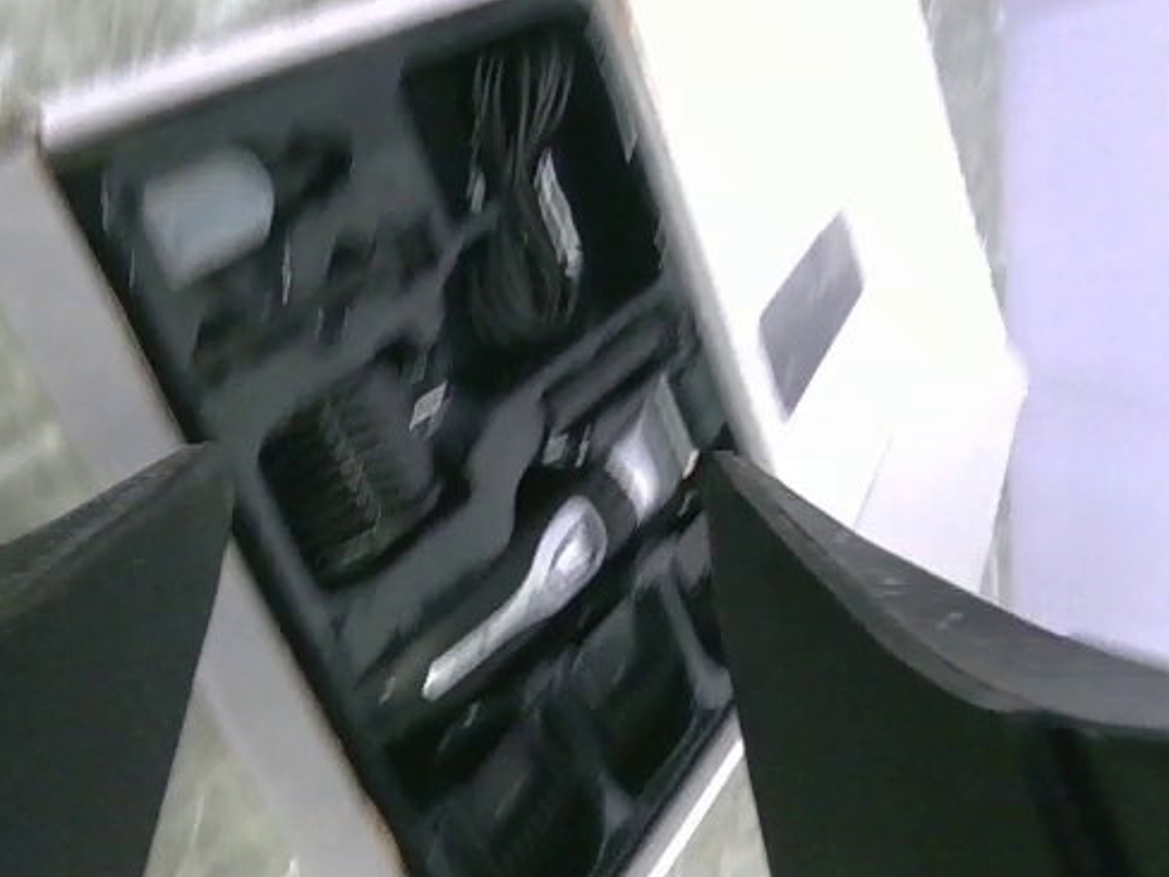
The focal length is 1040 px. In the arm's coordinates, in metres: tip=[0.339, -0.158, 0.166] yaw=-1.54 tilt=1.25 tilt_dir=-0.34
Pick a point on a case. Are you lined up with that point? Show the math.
Case: at (288, 226)
Going straight down, the gripper lands at: (25, 501)
Gap right in the picture: about 0.033 m
Gap up in the picture: about 0.067 m
Picture right, in the arm's axes = (cos(yaw), sin(yaw)) = (cos(-1.54), sin(-1.54)) = (0.031, -1.000)
Picture up, in the arm's axes = (-sin(yaw), cos(yaw)) = (1.000, 0.031)
Move = gap right * picture right + gap up * picture up = 0.033 * (0.031, -1.000) + 0.067 * (1.000, 0.031) = (0.068, -0.031) m
Target = tip + move = (0.339, -0.158) + (0.068, -0.031) = (0.407, -0.189) m
Length of the move = sqrt(0.068^2 + (-0.031)^2) = 0.075 m
Lined up (within 0.02 m)? 0.075 >= 0.02, so no
